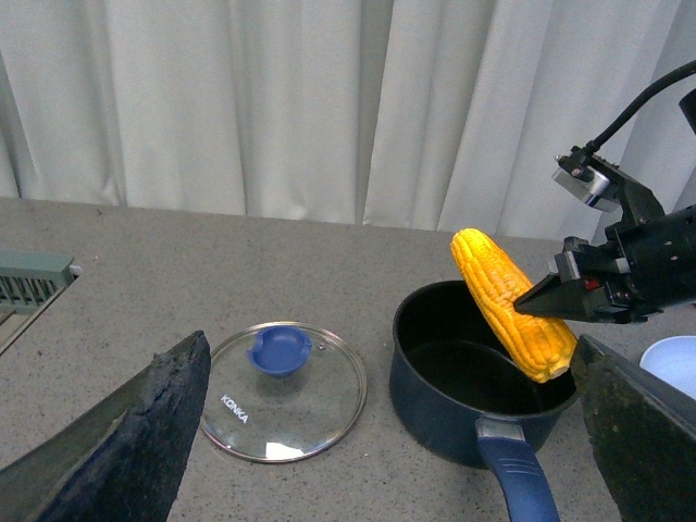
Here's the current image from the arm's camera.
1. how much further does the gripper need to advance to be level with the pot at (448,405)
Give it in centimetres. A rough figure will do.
16 centimetres or so.
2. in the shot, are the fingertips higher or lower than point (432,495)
In the shot, the fingertips appear higher than point (432,495).
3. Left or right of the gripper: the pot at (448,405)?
Right!
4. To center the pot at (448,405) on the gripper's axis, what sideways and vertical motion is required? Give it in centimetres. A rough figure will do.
Move 7 centimetres right and 19 centimetres down.
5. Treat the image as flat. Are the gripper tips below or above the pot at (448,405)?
In the image, the gripper tips are above the pot at (448,405).
